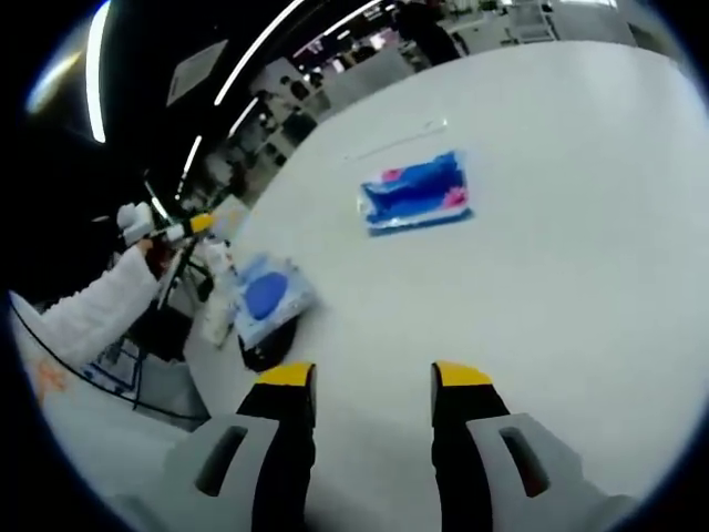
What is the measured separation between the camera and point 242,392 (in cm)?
26.4

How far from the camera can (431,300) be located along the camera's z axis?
0.189m

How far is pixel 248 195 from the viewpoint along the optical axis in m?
4.355

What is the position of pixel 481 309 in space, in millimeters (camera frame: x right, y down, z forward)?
(85, 38, 158)

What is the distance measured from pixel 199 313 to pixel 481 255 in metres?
0.762

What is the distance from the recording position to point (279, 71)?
9.624 ft

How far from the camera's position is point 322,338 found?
9.32 inches

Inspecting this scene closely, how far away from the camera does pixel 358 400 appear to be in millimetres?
172

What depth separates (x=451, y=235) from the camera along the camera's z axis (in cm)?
21.3

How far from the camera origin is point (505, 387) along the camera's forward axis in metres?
0.116

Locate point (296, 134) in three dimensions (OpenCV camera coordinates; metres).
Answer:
(-1.121, -1.955, 3.208)

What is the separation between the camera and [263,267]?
38.1cm

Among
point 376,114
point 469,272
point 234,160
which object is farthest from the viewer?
point 234,160

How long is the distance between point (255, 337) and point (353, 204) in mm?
234

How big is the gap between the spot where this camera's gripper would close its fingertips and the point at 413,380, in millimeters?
53

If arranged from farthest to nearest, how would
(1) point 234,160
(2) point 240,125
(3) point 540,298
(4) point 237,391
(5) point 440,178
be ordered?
(1) point 234,160, (2) point 240,125, (4) point 237,391, (5) point 440,178, (3) point 540,298

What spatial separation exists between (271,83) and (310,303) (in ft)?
15.013

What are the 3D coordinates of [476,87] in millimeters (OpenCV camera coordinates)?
(235, -369, 362)

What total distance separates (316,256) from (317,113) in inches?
110.08

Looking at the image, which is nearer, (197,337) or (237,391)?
(237,391)

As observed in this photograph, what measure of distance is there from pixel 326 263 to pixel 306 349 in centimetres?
11.7

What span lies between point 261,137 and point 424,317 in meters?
4.771

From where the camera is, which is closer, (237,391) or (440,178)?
(440,178)

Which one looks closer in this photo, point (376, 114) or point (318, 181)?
point (318, 181)

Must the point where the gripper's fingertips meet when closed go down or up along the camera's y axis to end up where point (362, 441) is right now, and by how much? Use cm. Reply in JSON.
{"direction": "down", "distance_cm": 9.2}

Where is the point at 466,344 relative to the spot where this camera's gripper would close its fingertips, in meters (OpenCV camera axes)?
(0.060, 0.006, 0.023)

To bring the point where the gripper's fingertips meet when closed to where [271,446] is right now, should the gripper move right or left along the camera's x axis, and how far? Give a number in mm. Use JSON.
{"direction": "left", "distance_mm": 38}
